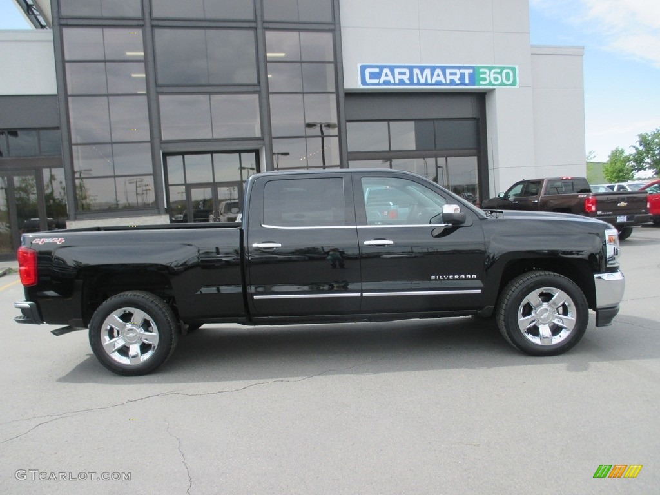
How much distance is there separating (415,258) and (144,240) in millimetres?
2624

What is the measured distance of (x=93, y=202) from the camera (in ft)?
54.4

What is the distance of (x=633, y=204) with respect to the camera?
13273mm

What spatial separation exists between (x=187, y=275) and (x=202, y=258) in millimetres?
217

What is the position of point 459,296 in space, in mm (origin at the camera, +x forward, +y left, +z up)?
(4938, -1278, -479)

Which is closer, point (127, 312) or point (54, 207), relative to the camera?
point (127, 312)

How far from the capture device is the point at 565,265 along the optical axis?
17.0ft

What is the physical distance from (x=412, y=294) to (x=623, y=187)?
76.8 ft

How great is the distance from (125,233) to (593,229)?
4587mm

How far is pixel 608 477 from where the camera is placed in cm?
290

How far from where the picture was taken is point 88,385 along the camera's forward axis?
4.71m

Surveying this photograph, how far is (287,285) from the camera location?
16.0 feet

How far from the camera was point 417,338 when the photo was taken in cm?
583

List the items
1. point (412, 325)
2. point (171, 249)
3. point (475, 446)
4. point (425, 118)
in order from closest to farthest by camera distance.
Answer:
point (475, 446)
point (171, 249)
point (412, 325)
point (425, 118)

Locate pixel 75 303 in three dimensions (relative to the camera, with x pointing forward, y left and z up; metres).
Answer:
(4.91, 2.49, -0.55)

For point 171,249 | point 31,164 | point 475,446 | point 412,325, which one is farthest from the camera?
point 31,164

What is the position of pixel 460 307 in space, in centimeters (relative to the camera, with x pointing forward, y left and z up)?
(497, -129, -59)

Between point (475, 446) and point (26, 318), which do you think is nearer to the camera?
point (475, 446)

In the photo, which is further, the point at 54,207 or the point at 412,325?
the point at 54,207

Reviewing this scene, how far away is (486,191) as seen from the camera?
20688 millimetres

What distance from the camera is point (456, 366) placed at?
15.8 ft

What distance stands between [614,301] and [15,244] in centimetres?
1791

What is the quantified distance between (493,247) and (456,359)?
46.1 inches
